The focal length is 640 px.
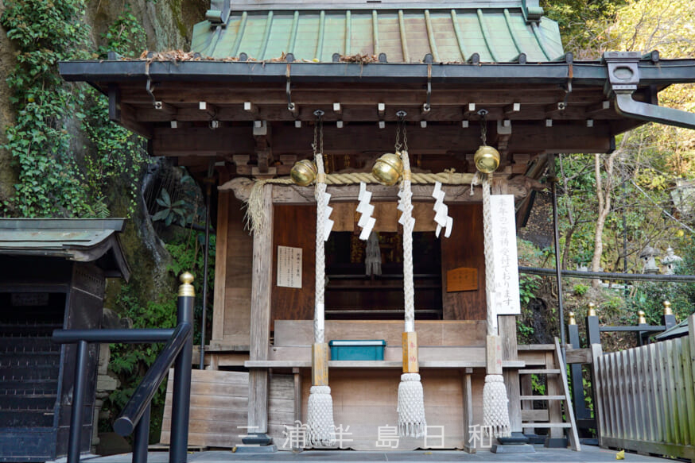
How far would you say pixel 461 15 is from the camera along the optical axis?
24.1 ft

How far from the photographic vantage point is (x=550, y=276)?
13030mm

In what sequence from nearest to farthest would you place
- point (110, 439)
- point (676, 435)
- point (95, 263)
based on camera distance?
point (676, 435) → point (95, 263) → point (110, 439)

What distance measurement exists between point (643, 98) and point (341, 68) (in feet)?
9.58

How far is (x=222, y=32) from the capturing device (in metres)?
7.21

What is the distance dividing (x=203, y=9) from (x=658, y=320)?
11591mm

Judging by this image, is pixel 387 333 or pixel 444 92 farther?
pixel 387 333

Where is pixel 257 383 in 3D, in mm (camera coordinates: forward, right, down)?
(6155, -858, 1448)

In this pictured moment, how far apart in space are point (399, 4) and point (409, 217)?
282cm

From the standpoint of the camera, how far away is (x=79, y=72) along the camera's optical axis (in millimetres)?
5613

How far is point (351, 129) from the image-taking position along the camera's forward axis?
22.6ft

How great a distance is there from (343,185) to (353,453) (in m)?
2.61

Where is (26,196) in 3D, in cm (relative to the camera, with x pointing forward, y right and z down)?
(798, -396, -43)

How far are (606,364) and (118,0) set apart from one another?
9.37 m

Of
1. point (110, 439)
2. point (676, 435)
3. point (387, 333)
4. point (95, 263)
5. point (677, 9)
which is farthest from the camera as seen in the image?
point (677, 9)

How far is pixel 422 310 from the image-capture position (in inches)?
379

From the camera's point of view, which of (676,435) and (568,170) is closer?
(676,435)

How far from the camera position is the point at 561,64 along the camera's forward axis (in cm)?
555

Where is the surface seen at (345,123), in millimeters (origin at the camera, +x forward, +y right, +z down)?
(6852, -19, -1165)

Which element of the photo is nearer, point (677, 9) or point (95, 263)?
point (95, 263)

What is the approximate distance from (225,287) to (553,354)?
159 inches

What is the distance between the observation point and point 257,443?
592cm

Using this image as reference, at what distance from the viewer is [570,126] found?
22.2 feet
